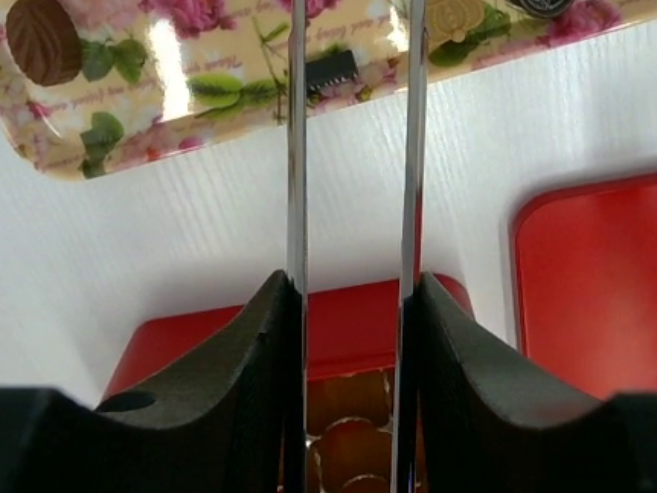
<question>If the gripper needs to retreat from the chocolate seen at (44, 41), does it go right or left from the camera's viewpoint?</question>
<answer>right</answer>
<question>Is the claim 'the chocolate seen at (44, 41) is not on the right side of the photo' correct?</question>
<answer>yes</answer>
